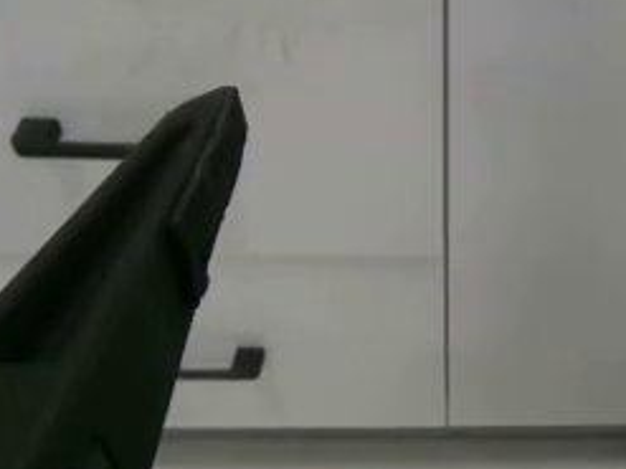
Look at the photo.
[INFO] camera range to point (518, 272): 54 centimeters
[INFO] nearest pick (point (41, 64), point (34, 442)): point (34, 442)
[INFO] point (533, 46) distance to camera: 42 centimeters
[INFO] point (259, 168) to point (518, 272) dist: 18 centimeters
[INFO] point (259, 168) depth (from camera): 51 centimeters
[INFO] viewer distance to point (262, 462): 80 centimeters
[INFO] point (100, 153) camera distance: 49 centimeters
